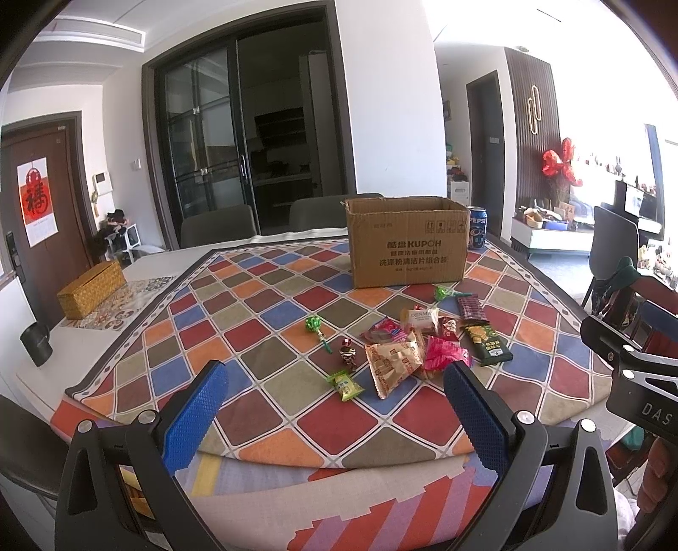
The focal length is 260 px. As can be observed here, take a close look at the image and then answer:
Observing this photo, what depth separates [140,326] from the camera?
1.497 ft

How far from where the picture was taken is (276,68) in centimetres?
209.4

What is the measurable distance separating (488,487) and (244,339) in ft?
1.295

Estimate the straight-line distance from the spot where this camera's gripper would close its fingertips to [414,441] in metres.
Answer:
0.168

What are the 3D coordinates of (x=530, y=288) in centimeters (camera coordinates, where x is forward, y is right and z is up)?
(43.7, 40.9, -0.1)

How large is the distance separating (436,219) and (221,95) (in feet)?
6.038

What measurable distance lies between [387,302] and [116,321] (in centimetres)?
65.2

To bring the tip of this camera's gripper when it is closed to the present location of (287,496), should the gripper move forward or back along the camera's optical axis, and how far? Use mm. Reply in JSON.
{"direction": "forward", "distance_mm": 49}

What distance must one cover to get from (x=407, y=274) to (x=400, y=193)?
1.243m

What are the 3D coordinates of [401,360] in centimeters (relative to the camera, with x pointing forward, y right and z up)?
(28.4, 7.4, -8.2)

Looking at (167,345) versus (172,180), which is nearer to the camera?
(167,345)

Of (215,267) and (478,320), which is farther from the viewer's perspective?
(215,267)

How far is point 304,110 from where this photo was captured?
4.968ft

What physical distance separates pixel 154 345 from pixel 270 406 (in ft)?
0.959

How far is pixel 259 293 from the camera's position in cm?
53.8

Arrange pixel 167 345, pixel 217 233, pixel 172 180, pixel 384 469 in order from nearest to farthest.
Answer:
pixel 384 469 < pixel 167 345 < pixel 217 233 < pixel 172 180

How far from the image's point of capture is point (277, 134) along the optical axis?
3187 mm

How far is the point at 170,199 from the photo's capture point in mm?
1707

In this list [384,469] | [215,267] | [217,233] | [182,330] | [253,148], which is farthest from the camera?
[253,148]

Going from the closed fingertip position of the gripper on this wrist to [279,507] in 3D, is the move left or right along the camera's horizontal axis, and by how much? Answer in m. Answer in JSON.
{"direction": "left", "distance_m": 0.051}

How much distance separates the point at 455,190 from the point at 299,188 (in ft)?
7.283

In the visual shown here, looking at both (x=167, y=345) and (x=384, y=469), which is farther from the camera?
(x=167, y=345)

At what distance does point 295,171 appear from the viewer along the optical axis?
3.447 m

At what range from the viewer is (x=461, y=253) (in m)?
0.460

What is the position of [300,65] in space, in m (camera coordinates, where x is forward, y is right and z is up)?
(1.340, -0.252, 1.594)

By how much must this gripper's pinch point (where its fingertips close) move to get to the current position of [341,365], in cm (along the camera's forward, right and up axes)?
(20.5, 0.8, -6.7)

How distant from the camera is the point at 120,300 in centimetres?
59.6
